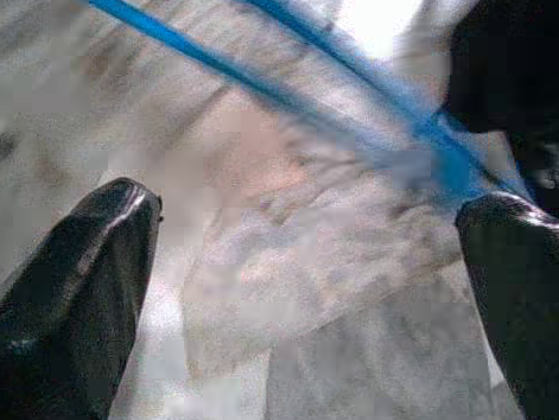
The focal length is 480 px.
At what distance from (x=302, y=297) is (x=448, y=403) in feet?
1.039

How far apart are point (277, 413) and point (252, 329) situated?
0.139 meters

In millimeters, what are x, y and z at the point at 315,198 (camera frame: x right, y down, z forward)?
(73, -23, 983)

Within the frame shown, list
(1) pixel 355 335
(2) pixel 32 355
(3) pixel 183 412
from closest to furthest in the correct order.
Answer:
(2) pixel 32 355, (3) pixel 183 412, (1) pixel 355 335

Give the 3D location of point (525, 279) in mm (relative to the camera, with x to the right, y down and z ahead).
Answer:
(40, 11, 78)

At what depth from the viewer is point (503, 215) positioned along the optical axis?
3.40 inches

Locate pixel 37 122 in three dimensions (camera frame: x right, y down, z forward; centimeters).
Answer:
(-46.0, -16.5, 90.3)

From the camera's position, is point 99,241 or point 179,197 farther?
point 179,197

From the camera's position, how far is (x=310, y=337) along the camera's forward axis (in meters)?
0.838

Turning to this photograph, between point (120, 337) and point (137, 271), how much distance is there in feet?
0.038

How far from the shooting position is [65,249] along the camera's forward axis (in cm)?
7.0

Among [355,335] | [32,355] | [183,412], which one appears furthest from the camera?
[355,335]

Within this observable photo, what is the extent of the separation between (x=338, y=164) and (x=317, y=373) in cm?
44.6

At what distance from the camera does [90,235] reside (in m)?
0.072

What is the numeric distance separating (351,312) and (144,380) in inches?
14.83

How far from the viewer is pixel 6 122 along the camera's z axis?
89.1 centimetres

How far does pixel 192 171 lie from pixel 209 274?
0.214 m

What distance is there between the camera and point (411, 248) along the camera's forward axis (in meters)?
0.988

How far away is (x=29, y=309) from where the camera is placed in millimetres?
61

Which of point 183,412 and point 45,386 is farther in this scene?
point 183,412

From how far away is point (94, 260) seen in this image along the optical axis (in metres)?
0.068

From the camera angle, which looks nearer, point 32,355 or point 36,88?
point 32,355

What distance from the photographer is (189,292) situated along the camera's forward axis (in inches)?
32.35
